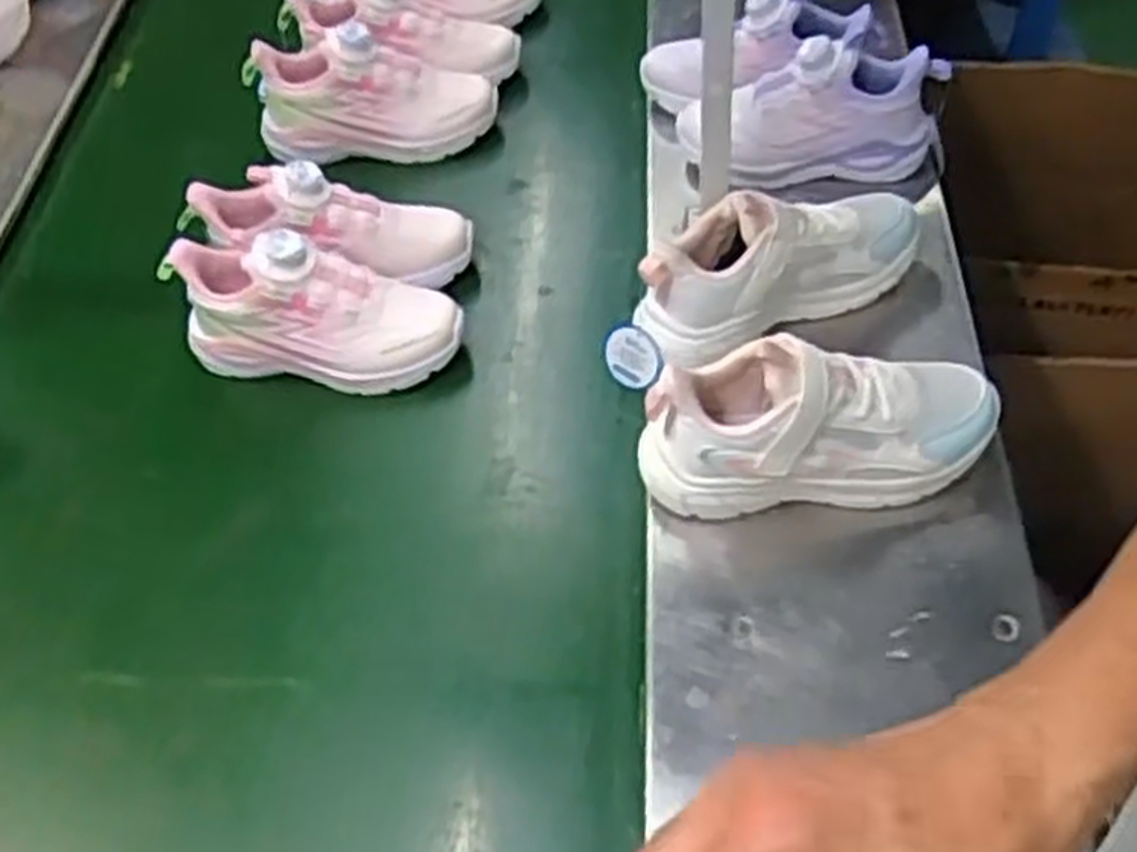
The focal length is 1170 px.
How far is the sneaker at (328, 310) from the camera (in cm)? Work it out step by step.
Edge pixels: (159, 271), (463, 314)
True size across the line of sight ≈ 22.9 cm
Size in the image = √((463 - 159)² + (314 - 271)²) = 307 px
Depth = focal length × true size / size in the image = 1170 × 22.9 / 307 = 87.3 cm
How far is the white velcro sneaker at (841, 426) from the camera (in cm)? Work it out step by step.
Edge pixels: (640, 435), (1001, 409)
True size across the line of sight ≈ 23.1 cm
Size in the image = √((1001 - 640)² + (435 - 409)²) = 362 px
Depth = focal length × true size / size in the image = 1170 × 23.1 / 362 = 74.7 cm
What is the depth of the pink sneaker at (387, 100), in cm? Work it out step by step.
Edge pixels: (258, 90), (498, 90)
True size across the line of sight ≈ 21.7 cm
Size in the image = 498 - 258 = 240 px
Depth = focal length × true size / size in the image = 1170 × 21.7 / 240 = 105.8 cm
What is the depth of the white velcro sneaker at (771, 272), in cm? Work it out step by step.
Edge pixels: (633, 314), (915, 211)
True size across the line of sight ≈ 21.7 cm
Size in the image = √((915 - 633)² + (314 - 211)²) = 300 px
Depth = focal length × true size / size in the image = 1170 × 21.7 / 300 = 84.6 cm
